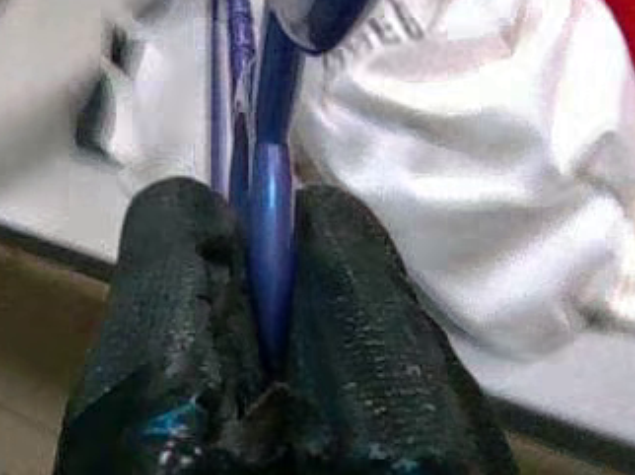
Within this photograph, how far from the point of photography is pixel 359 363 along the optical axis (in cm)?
6.6

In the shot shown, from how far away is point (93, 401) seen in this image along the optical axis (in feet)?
0.204

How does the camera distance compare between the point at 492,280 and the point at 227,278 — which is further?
the point at 492,280

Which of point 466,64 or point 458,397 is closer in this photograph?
point 458,397

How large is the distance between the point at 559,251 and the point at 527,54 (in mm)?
63

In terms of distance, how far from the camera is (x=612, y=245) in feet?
0.891

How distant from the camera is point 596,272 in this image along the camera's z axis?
0.919 feet

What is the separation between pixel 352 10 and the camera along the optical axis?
6.1 centimetres

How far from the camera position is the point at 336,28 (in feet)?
0.203

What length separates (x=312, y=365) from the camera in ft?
0.222

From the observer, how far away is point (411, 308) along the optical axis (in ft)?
0.241

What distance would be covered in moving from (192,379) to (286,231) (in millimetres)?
24

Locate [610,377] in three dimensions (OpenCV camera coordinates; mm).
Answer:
(89, 43, 272)

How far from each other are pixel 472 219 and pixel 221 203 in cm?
18.2

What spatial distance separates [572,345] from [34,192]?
0.805 feet

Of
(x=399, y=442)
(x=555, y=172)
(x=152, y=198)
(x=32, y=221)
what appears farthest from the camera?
(x=32, y=221)

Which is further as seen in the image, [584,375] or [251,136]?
[584,375]

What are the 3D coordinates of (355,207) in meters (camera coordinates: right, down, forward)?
(0.004, -0.003, 0.088)

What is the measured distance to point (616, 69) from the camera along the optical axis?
0.267 m

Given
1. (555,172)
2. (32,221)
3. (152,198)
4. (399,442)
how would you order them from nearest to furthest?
(399,442) < (152,198) < (555,172) < (32,221)

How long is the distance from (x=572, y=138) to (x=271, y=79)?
7.62 inches

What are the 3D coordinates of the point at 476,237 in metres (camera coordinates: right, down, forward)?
(0.048, 0.000, 0.260)

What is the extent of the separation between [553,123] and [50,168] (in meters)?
0.248
